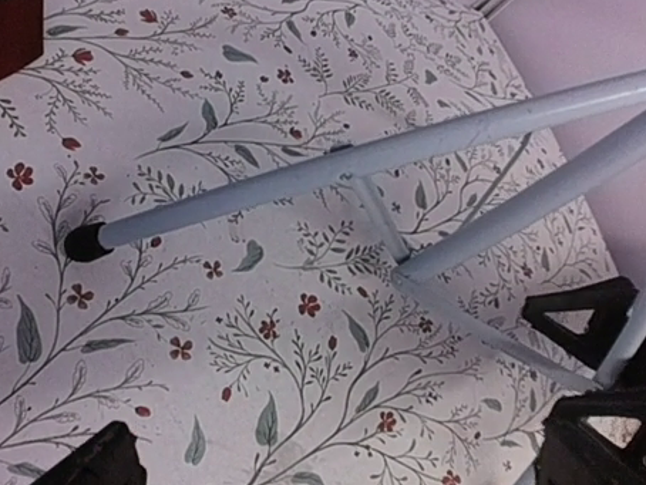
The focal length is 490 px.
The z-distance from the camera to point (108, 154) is 0.279 metres.
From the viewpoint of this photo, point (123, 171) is 0.281 metres away.
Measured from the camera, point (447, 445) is 0.332 metres away.
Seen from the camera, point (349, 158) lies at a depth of 0.191 metres.
